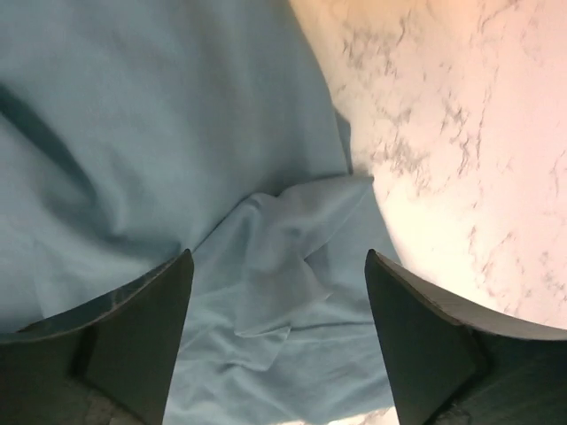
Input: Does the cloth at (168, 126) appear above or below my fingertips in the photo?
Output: above
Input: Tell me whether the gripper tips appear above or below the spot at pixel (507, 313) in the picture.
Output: above
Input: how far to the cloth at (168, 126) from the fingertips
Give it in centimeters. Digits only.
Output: 11.0
